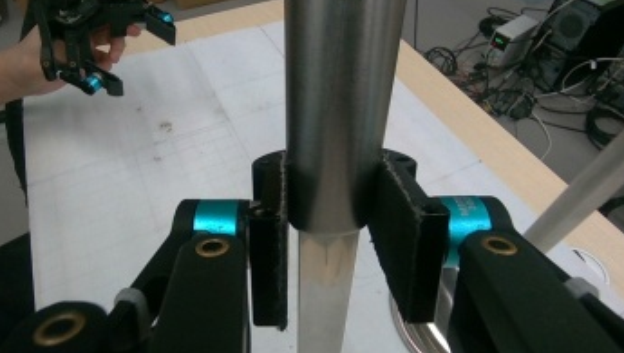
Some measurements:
Depth of the spot at pixel column 449, row 60 from the viewer?
Around 1730 millimeters.
Please estimate how far the spot at pixel column 516, row 225 lies from the spot at pixel column 449, row 60.
Around 1459 millimeters.
State how much farther from the camera the spot at pixel column 516, row 225 is than the spot at pixel column 349, row 181.
Around 341 millimeters.
Which one's nearer, the spot at pixel column 369, row 270 or the spot at pixel column 355, row 29?
The spot at pixel column 355, row 29.
Would you say the spot at pixel column 71, row 279 or the spot at pixel column 617, row 120 is farther from the camera?
The spot at pixel column 617, row 120.
